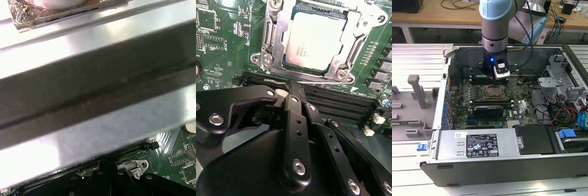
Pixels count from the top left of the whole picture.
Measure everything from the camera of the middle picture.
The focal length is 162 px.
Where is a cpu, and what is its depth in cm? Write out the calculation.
Pixel: (315, 38)
Opposite edges: (309, 68), (318, 15)
Span in the image = √((318 - 309)² + (68 - 15)²) = 54 px
True span ≈ 4.4 cm
Distance from the camera = focal length × true span / span in the image = 162 × 4.4 / 54 = 13.2 cm
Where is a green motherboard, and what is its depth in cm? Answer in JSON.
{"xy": [221, 49], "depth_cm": 15.4}
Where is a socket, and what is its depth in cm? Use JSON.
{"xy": [270, 45], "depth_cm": 14.1}
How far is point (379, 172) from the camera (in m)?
0.09
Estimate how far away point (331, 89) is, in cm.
16.8
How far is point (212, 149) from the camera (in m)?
0.07
